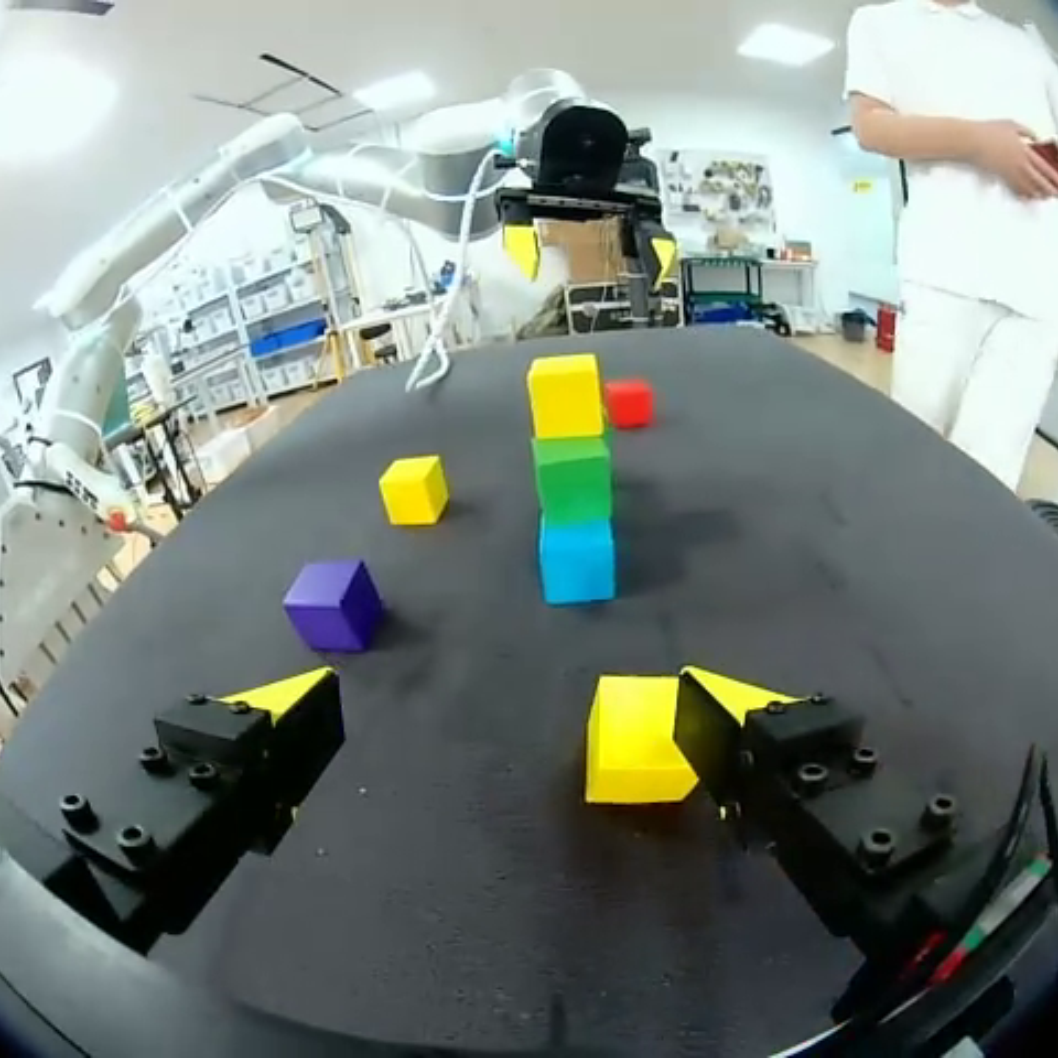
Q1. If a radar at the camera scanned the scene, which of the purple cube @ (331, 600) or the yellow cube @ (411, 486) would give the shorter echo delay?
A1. the purple cube

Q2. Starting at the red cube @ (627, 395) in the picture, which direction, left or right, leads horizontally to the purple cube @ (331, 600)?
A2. left

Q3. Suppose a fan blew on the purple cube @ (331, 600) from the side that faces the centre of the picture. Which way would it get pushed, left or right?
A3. left

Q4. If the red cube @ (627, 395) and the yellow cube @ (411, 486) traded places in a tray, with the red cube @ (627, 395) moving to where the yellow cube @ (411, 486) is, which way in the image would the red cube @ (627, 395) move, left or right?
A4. left

